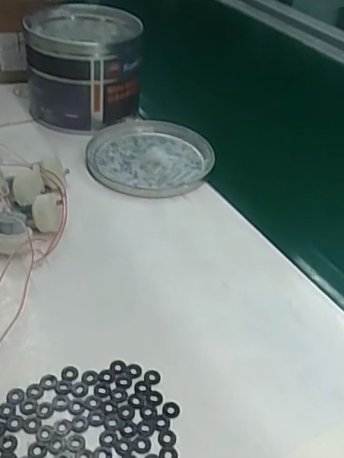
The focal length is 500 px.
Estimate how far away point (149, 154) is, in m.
0.52
